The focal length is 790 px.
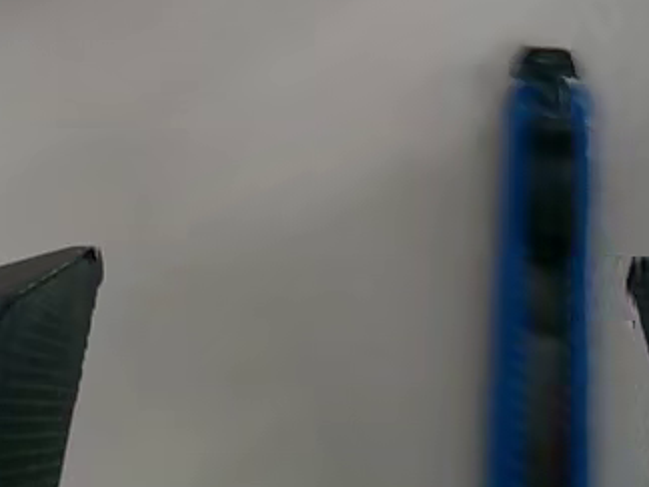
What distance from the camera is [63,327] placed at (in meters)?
0.09

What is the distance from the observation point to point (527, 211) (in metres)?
0.15

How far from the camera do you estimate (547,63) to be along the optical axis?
0.16 metres

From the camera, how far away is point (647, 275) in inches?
3.95

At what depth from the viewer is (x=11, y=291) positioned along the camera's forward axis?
0.08 metres
